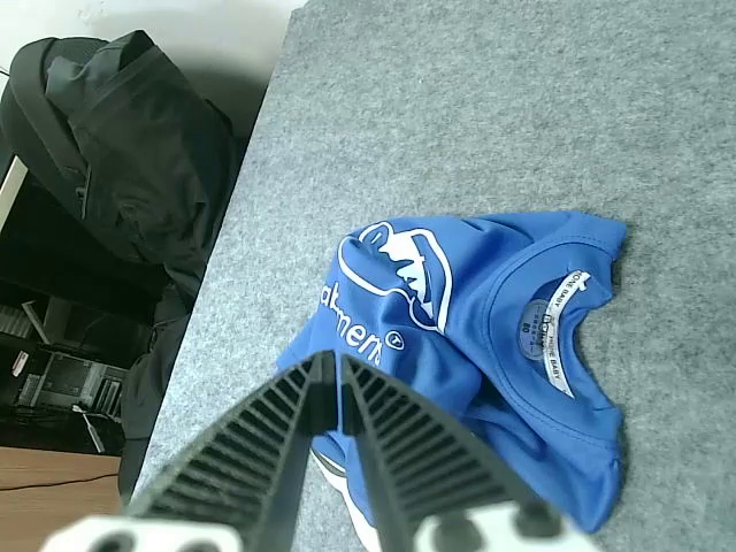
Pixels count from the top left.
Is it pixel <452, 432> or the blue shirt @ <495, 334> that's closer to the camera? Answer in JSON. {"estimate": "pixel <452, 432>"}
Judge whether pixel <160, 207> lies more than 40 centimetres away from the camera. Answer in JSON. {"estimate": true}
